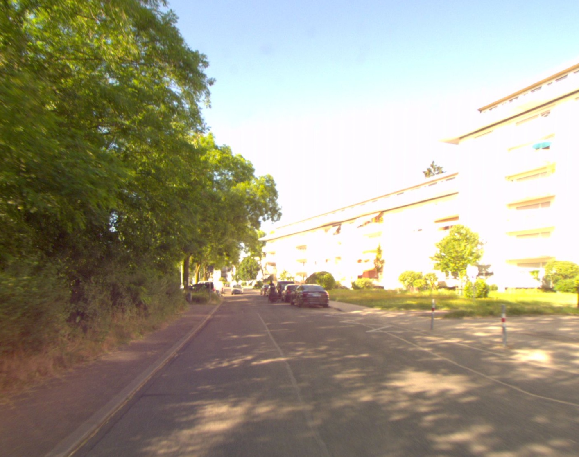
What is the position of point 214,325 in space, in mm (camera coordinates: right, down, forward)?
(-3009, 3881, 14294)

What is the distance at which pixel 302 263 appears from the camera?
77890mm

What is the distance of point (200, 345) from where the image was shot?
9626mm

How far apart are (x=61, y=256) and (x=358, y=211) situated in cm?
5770

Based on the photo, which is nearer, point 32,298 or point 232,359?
point 32,298

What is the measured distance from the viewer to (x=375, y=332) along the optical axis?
13836 mm

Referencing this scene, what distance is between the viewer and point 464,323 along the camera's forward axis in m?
15.3

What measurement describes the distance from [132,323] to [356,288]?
45.6 m

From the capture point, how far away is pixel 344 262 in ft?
213

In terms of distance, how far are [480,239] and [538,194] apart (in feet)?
21.1

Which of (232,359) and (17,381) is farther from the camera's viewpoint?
(232,359)

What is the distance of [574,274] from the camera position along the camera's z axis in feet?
109

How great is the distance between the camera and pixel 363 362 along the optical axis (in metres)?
8.20

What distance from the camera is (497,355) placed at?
9188 millimetres

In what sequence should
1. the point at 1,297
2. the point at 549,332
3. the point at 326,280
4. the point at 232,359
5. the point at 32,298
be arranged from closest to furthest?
the point at 1,297, the point at 32,298, the point at 232,359, the point at 549,332, the point at 326,280

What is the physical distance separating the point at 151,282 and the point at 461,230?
37.3 meters

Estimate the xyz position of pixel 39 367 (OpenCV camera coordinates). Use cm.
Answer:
(-429, 235, 566)

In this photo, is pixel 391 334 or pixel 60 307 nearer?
pixel 60 307

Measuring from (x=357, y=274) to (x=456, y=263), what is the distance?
26.1 m

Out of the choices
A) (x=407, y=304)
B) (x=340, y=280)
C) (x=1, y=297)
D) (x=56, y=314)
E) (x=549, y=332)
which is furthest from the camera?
(x=340, y=280)

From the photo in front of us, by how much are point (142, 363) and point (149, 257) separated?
6671 mm

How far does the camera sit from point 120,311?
33.6 feet

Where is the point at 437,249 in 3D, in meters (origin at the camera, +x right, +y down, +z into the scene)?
(15.98, 2.60, 43.17)
